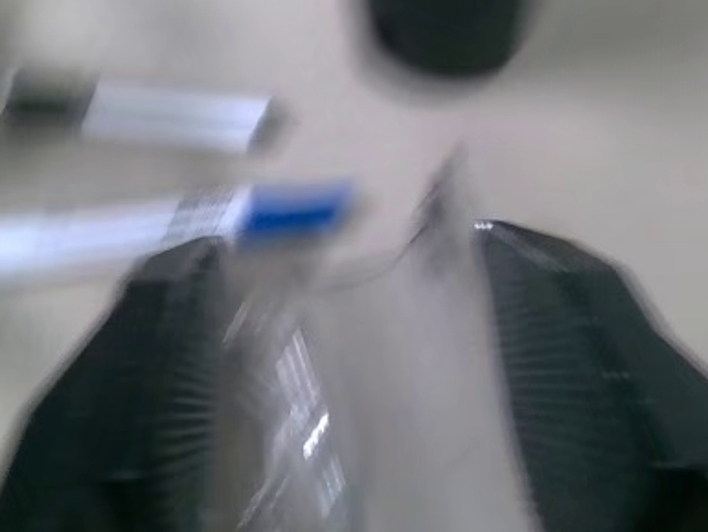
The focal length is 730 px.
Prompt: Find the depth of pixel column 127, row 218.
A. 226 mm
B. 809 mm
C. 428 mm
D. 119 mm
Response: A

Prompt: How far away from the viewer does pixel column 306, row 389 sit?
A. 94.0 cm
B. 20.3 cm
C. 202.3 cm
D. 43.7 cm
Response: B

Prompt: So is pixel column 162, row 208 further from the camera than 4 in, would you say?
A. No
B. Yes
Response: B

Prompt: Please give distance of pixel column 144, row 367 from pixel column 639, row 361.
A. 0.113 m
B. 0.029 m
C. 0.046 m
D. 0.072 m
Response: C

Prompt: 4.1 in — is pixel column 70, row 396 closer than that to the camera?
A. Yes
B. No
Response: A

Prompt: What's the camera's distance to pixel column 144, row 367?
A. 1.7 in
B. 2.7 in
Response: B

